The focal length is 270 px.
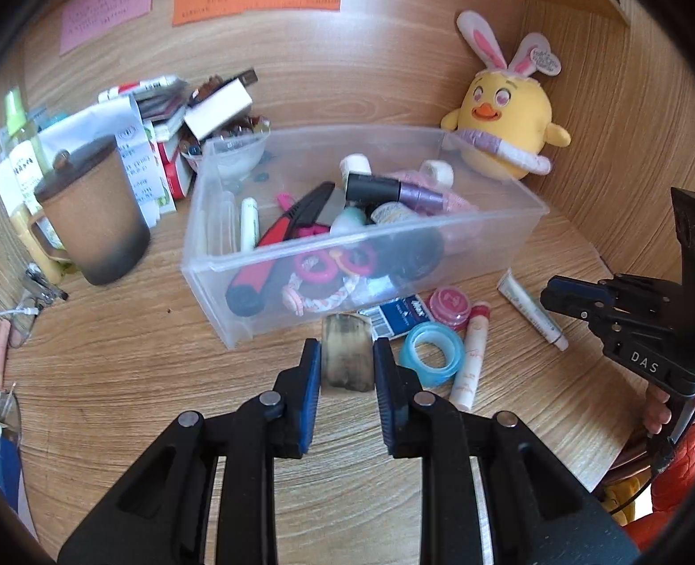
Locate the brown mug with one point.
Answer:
[93, 213]

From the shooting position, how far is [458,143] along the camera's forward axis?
25.1cm

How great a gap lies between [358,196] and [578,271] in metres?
0.28

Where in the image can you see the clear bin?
(482, 240)

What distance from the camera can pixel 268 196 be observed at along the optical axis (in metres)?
0.26

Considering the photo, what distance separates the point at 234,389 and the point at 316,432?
0.180 feet

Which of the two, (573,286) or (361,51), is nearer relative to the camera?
(573,286)

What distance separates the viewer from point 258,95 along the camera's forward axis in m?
0.28

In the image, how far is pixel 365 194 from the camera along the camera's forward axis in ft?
0.70

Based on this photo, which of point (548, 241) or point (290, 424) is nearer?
point (290, 424)

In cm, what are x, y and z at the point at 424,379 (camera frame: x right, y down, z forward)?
(4.5, 5.7, 14.8)

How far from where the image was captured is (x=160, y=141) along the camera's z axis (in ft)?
0.63

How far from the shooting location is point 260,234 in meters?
0.23

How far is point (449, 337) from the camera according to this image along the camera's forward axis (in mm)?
162

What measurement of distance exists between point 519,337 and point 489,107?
0.30m

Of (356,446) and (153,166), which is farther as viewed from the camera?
(153,166)

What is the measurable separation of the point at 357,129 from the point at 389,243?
160mm

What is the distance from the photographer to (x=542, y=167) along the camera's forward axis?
0.26 meters

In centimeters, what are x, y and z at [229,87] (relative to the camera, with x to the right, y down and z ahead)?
(-12.3, -20.2, 20.9)
